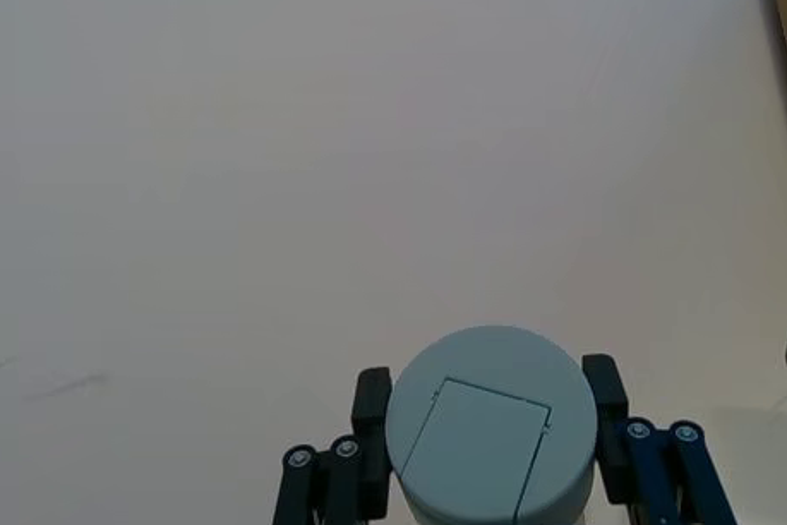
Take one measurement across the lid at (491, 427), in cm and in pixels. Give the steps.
True size ≈ 5.4 cm
Edge pixels: (385, 436), (596, 419)
Size in the image = sqrt((596 - 385)^2 + (436 - 419)^2) = 212 px
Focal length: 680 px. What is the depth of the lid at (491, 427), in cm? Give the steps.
Distance = focal length * true size / size in the image = 680 * 5.4 / 212 = 17.3 cm
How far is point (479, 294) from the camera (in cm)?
52.6
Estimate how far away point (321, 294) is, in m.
0.445
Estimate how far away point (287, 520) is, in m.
0.158
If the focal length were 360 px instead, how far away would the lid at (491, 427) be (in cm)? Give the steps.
Distance = focal length * true size / size in the image = 360 * 5.4 / 212 = 9.2 cm
